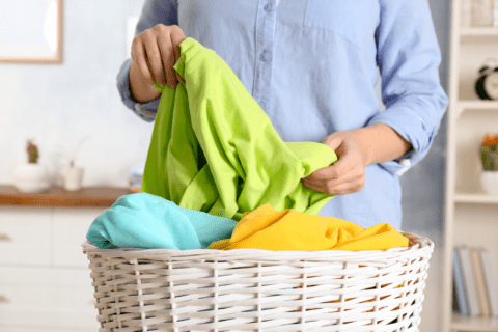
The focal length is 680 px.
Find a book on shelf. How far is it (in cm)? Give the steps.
Location: (469, 281)
Opposite edges: (463, 247), (476, 315)
Size in pixels = √((476 - 463)² + (315 - 247)²) = 69 px
True size ≈ 20.8 cm
Distance from the camera = focal length · true size / size in pixels = 680 · 20.8 / 69 = 205.0 cm
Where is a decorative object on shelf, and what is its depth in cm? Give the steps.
Location: (72, 169)
Opposite edges: (70, 190), (81, 139)
Size in pixels = √((81 - 70)² + (190 - 139)²) = 52 px
True size ≈ 17.4 cm
Distance from the camera = focal length · true size / size in pixels = 680 · 17.4 / 52 = 227.5 cm
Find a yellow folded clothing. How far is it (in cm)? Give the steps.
Location: (306, 233)
Opposite edges: (211, 244), (406, 238)
Size in pixels = √((406 - 211)² + (244 - 238)²) = 195 px
True size ≈ 25.2 cm
Distance from the camera = focal length · true size / size in pixels = 680 · 25.2 / 195 = 87.9 cm
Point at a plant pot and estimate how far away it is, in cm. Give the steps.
Location: (30, 177)
Opposite edges: (14, 173), (49, 182)
Size in pixels = √((49 - 14)² + (182 - 173)²) = 36 px
True size ≈ 11.6 cm
Distance from the camera = focal length · true size / size in pixels = 680 · 11.6 / 36 = 219.1 cm
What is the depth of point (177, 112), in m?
1.025
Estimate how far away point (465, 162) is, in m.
2.172
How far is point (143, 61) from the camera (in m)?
1.016
